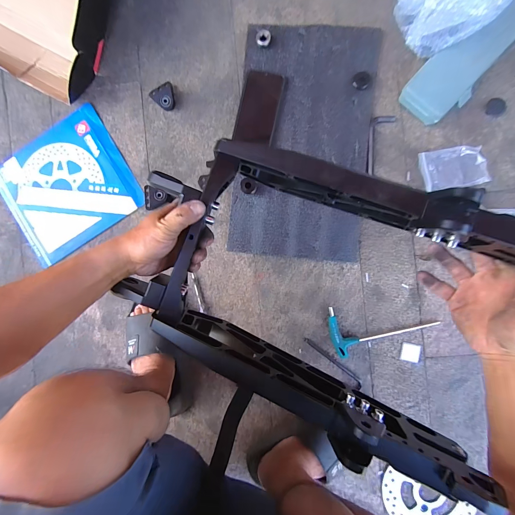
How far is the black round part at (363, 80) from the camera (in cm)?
52.3
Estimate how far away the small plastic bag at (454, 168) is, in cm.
52.0
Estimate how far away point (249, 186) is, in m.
0.523
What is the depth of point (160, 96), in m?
0.546
